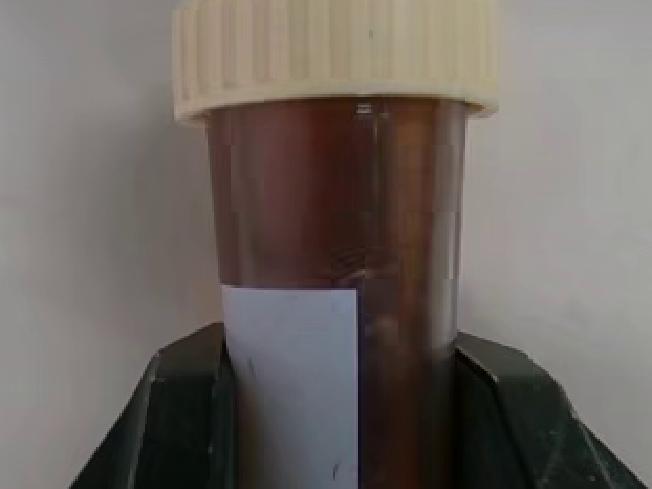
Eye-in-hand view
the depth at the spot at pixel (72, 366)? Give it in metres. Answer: Depth: 0.104 m.
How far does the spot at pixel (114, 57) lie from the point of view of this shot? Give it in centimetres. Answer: The camera is 10.2 cm from the spot at pixel (114, 57).
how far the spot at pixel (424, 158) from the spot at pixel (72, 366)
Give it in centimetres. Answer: About 5.5 cm.
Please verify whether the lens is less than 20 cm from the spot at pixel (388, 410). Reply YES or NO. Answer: YES.
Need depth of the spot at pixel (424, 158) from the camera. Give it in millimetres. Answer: About 77 mm from the camera.
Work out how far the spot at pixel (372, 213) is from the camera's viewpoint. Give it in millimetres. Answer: 75 mm or so.
